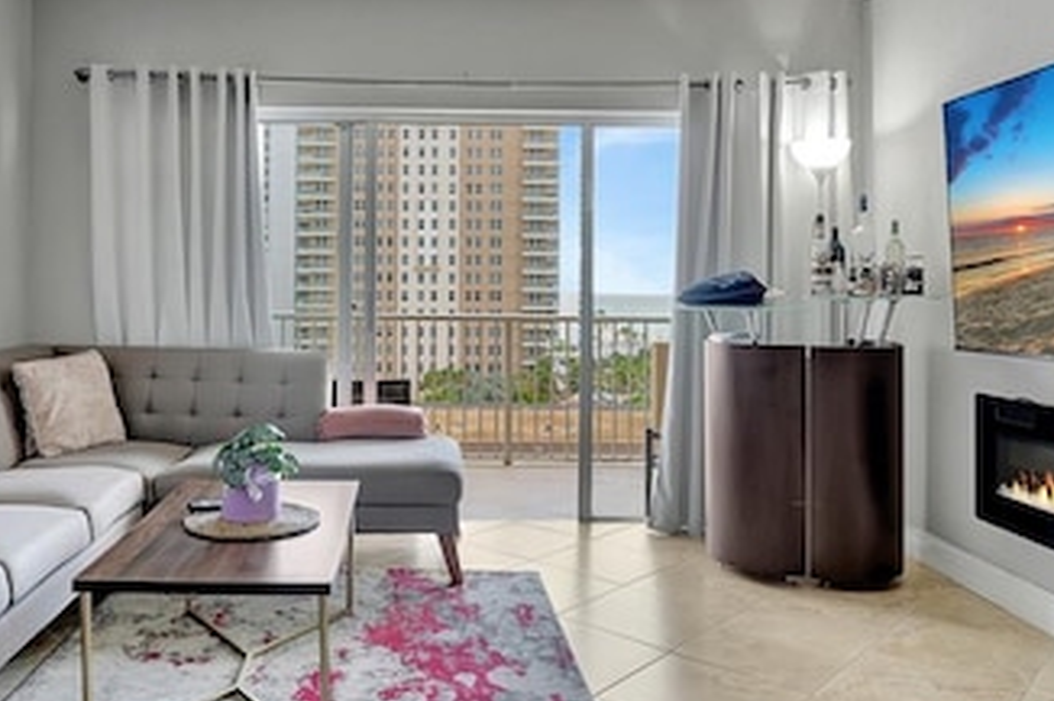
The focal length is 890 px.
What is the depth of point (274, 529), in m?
2.46
